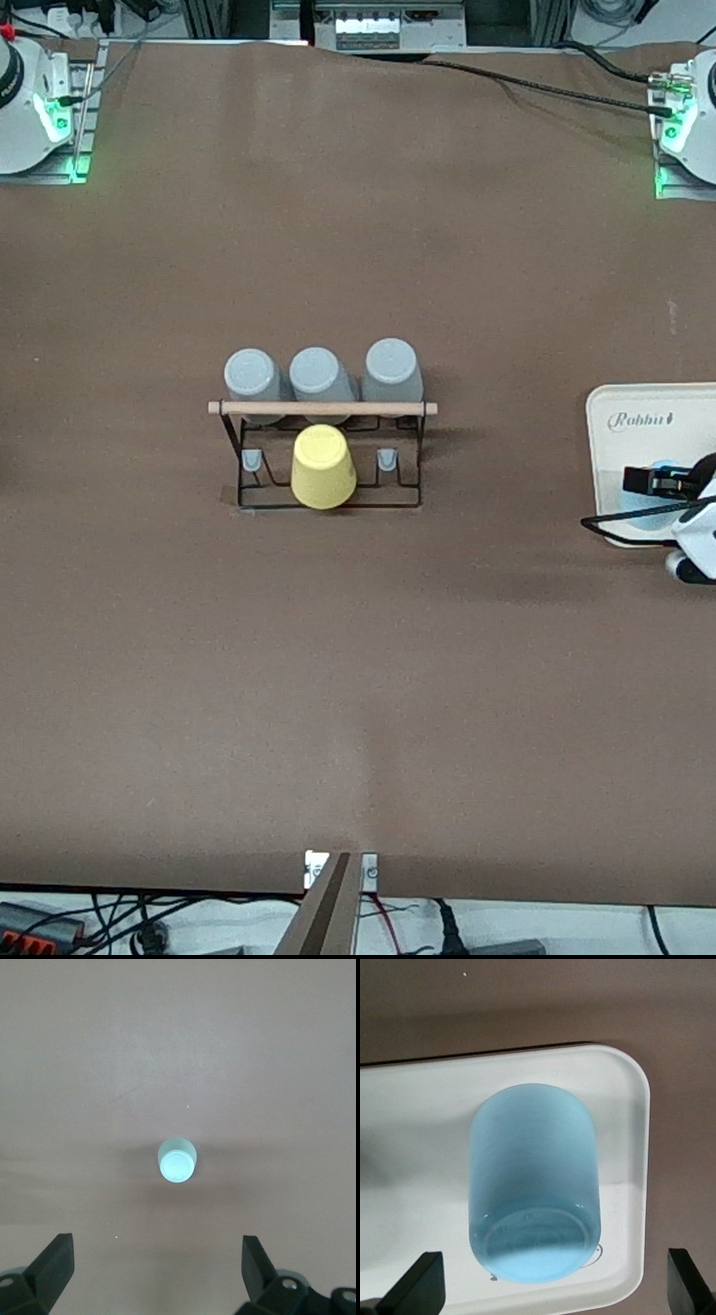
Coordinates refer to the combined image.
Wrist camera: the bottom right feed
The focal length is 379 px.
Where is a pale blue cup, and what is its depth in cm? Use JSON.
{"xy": [534, 1203], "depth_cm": 14.3}
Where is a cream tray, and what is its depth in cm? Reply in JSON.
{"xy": [627, 1169], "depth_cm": 25.5}
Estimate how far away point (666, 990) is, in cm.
20.3
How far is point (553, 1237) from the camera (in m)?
0.146
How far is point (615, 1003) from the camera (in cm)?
20.2
